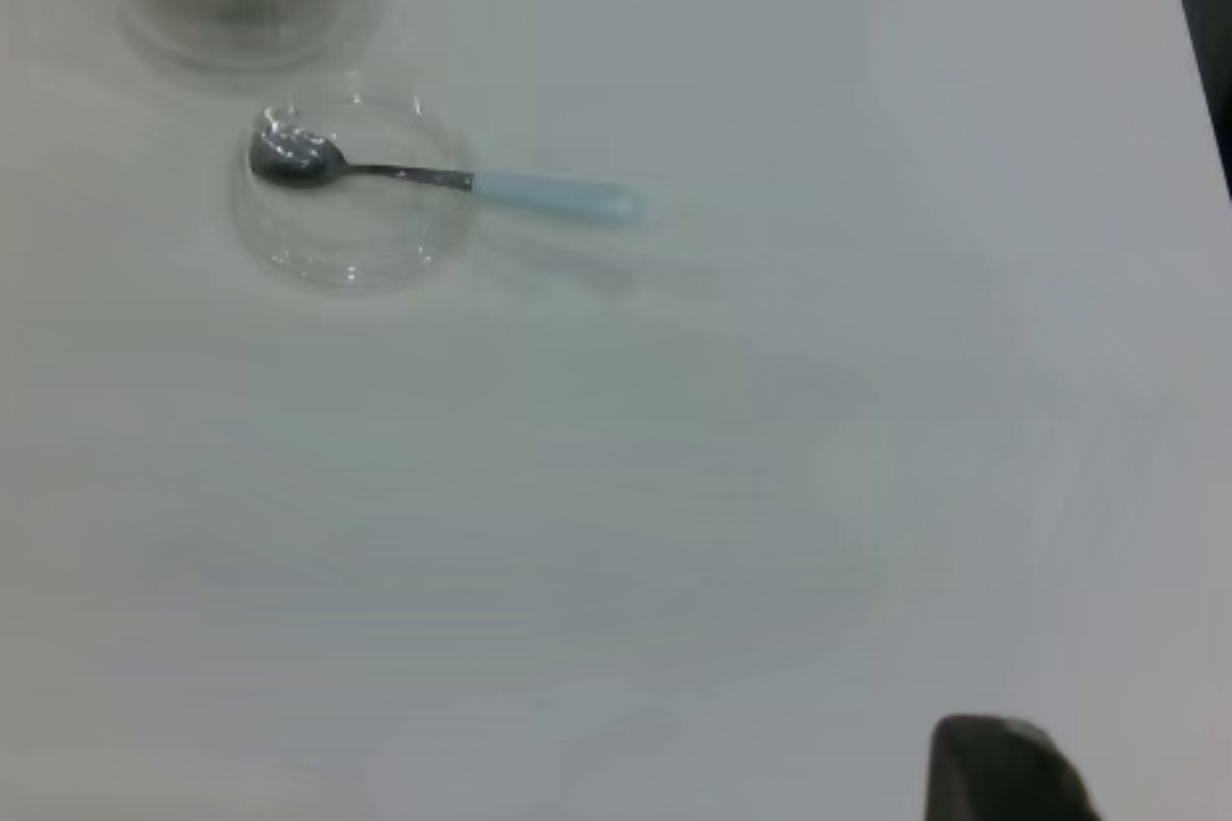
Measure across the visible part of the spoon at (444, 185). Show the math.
True span ~ 13.7 cm
Edges: (250, 149), (631, 220)
Span in pixels = sqrt((631 - 250)**2 + (220 - 149)**2) = 388 px
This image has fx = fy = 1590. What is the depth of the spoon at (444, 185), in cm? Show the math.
Distance = focal length * true span / span in pixels = 1590 * 13.7 / 388 = 56.1 cm
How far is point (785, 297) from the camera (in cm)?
54.9
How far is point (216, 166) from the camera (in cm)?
56.6
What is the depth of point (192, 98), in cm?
58.0
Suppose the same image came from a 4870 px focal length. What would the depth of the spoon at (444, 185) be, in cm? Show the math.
Distance = focal length * true span / span in pixels = 4870 * 13.7 / 388 = 172.0 cm
